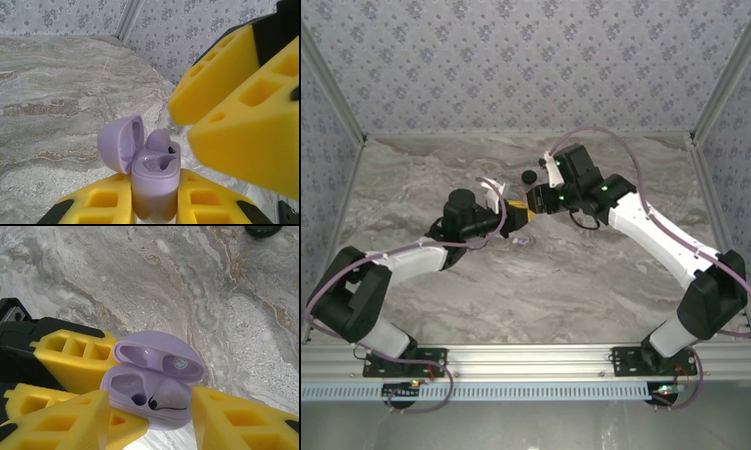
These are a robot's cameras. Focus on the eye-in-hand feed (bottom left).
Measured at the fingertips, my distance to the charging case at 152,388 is 1.4 cm.
